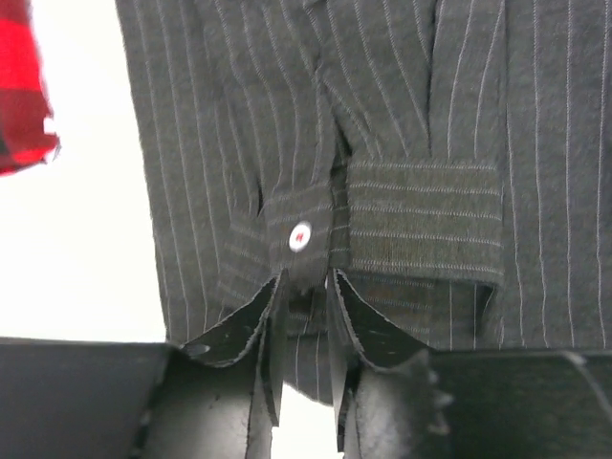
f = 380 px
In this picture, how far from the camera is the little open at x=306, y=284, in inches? 7.5
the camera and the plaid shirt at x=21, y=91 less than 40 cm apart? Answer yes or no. Yes.
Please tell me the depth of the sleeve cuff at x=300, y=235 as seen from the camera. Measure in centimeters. 18.4
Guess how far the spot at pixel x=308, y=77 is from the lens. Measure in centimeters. 17.6
